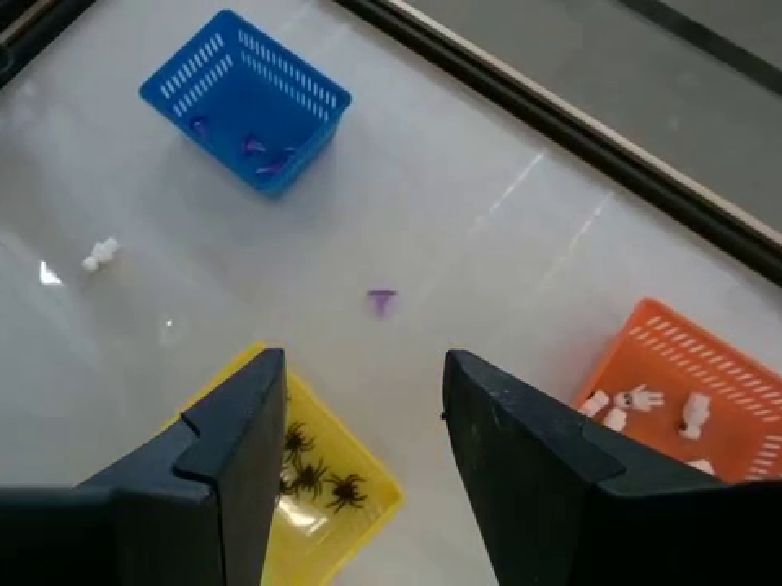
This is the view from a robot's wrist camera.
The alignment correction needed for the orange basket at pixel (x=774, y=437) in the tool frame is 32.0 centimeters to the right and 18.3 centimeters down.
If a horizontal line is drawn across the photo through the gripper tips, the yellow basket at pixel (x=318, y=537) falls below it.
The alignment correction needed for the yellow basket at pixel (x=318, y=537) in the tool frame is 1.8 centimeters to the left and 25.7 centimeters down.
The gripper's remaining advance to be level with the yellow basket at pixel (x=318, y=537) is 20.8 centimeters.
